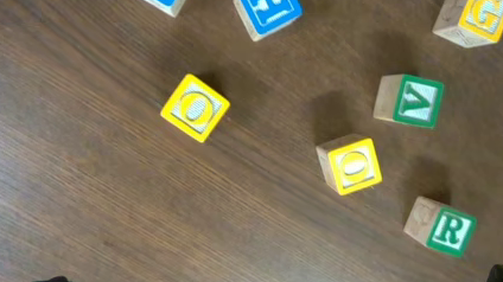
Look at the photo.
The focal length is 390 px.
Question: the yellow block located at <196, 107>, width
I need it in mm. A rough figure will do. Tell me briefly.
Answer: 31mm wide.

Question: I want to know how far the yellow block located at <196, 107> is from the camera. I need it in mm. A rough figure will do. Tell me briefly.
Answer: Close to 228mm.

